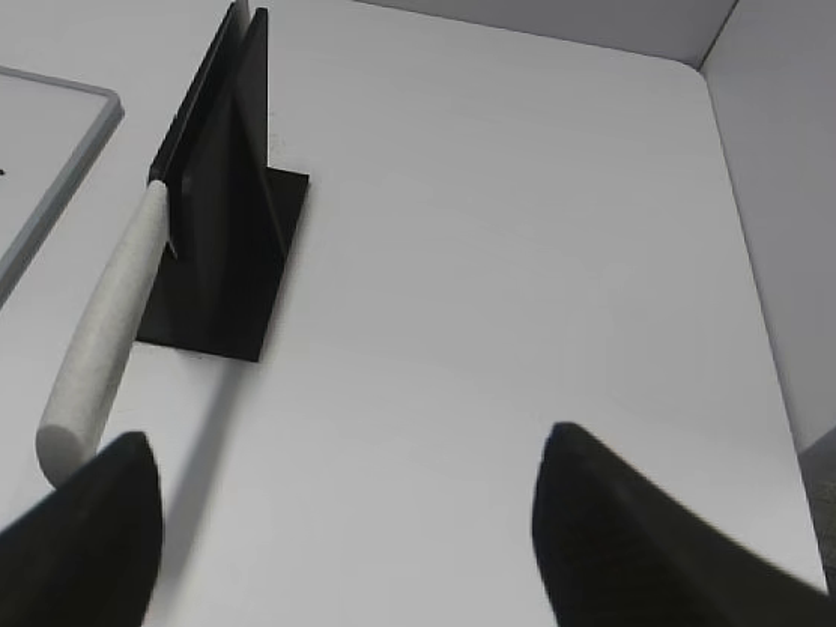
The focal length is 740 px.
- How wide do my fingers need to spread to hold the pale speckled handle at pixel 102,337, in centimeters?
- Roughly 2.1 centimeters.
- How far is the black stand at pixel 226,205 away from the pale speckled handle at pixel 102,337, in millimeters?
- Roughly 147 millimeters.
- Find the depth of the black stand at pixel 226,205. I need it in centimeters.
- Roughly 40.0 centimeters.
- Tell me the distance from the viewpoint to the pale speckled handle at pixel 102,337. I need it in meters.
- Roughly 0.274 meters.
